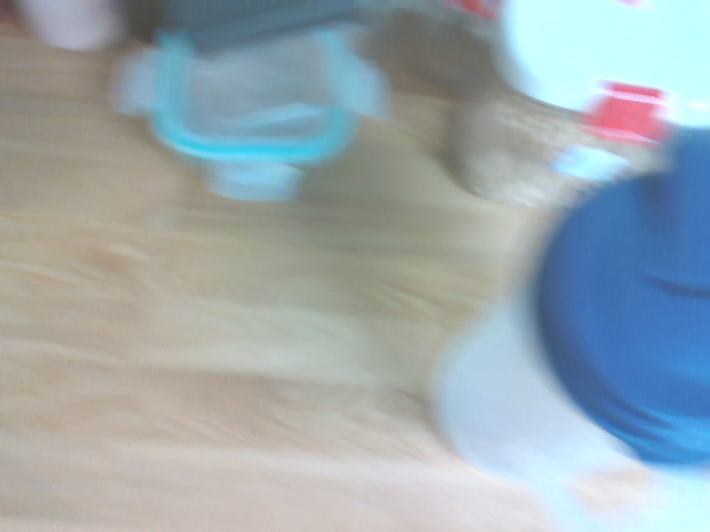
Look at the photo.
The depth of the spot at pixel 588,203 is 26.3 cm.
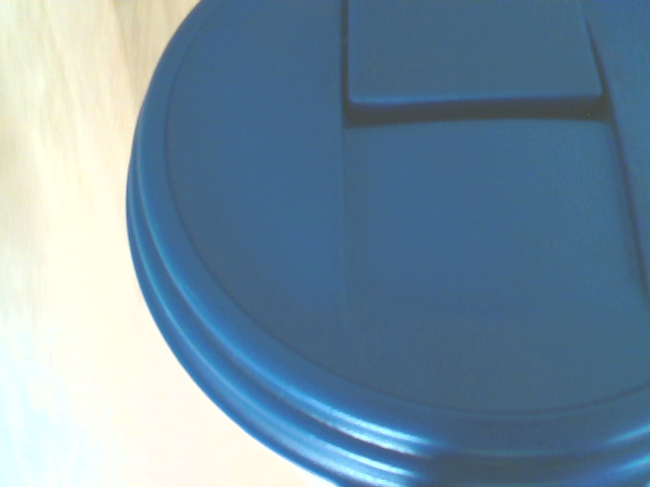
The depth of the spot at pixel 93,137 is 31.8 cm.
